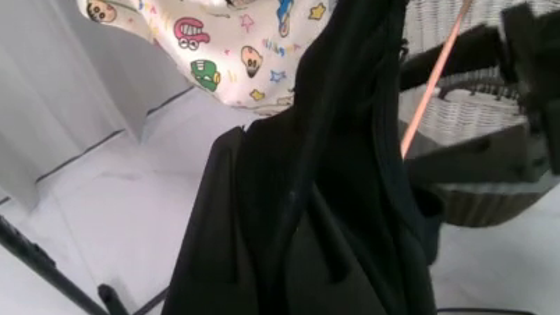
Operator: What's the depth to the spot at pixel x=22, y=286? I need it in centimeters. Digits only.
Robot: 117.6
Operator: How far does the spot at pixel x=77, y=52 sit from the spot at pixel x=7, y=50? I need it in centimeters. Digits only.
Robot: 19.2
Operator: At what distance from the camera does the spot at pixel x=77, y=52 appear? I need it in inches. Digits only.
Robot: 48.7
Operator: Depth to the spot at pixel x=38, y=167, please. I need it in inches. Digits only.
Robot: 53.7
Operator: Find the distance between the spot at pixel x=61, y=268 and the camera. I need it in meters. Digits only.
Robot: 1.208
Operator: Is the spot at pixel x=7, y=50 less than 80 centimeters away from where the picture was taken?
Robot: no
